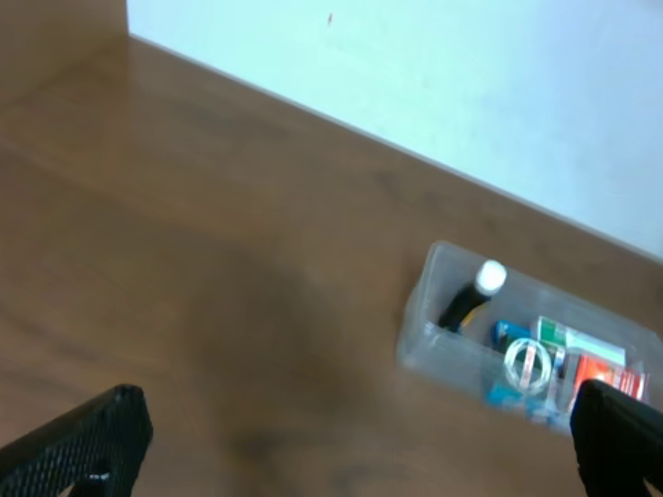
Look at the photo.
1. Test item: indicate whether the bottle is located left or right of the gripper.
Right.
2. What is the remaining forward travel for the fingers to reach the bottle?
36.9 centimetres.
